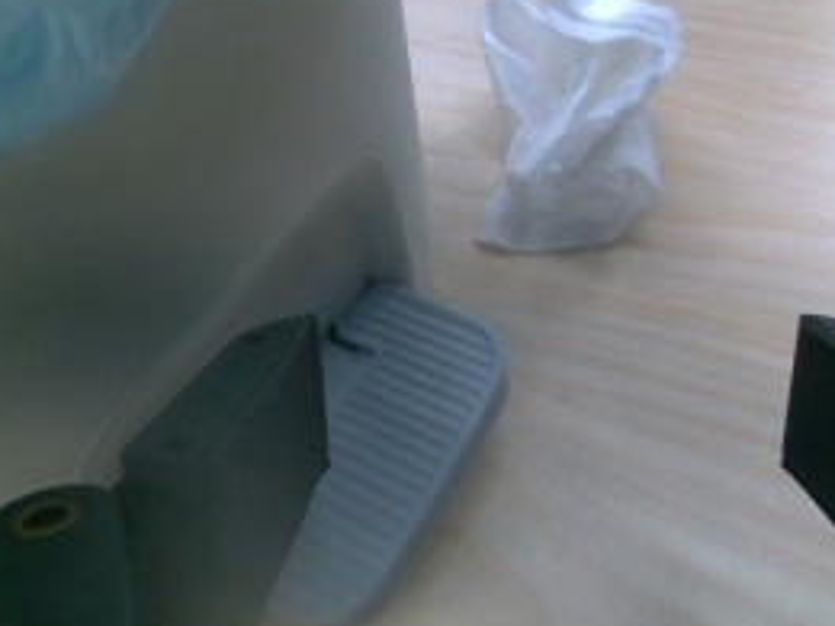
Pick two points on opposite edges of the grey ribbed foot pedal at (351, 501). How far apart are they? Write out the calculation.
True size ≈ 6.5 cm
Edges: (296, 617), (442, 310)
Size in pixels = √((442 − 296)² + (617 − 310)²) = 340 px
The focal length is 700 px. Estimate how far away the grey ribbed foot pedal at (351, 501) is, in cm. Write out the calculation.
Distance = focal length × true size ÷ size in pixels = 700 × 6.5 ÷ 340 = 13.4 cm
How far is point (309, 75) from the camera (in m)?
0.120
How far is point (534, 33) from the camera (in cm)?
20.3
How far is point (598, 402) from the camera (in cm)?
17.0
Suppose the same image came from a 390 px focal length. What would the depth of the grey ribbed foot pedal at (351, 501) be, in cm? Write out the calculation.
Distance = focal length × true size ÷ size in pixels = 390 × 6.5 ÷ 340 = 7.5 cm
